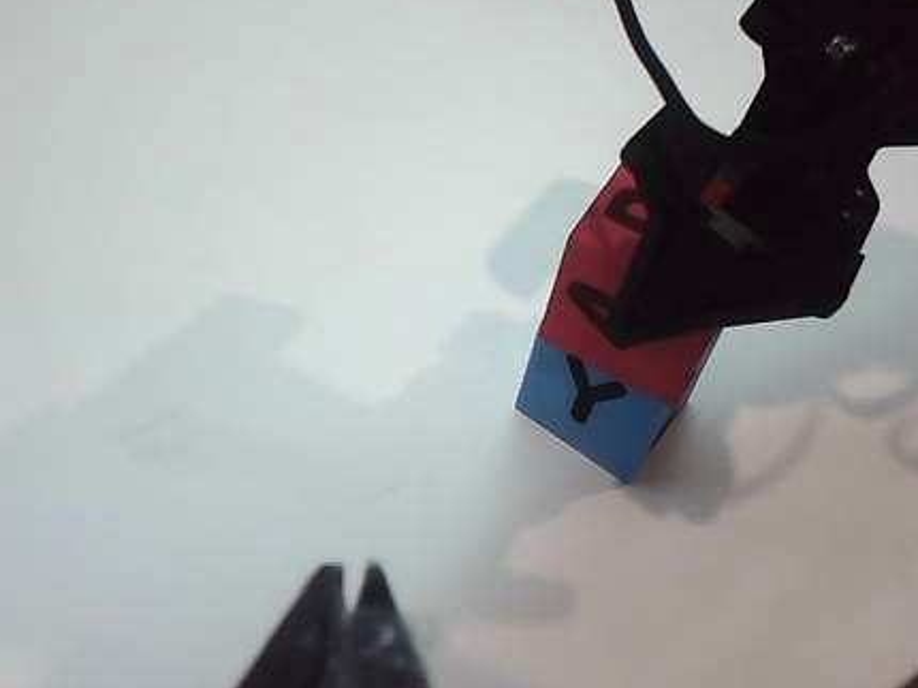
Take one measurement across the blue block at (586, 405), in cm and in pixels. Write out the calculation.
Physical span: about 5.0 cm
Edges: (528, 367), (649, 446)
Span in the image = sqrt((649 - 528)^2 + (446 - 367)^2) = 145 px
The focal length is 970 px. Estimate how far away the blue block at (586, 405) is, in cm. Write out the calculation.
Distance = focal length * physical span / span in the image = 970 * 5.0 / 145 = 33.4 cm
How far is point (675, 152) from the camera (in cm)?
26.2
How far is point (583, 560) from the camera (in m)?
0.327
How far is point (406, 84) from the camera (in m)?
0.509
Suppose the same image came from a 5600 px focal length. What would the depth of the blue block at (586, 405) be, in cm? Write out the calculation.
Distance = focal length * physical span / span in the image = 5600 * 5.0 / 145 = 193.1 cm
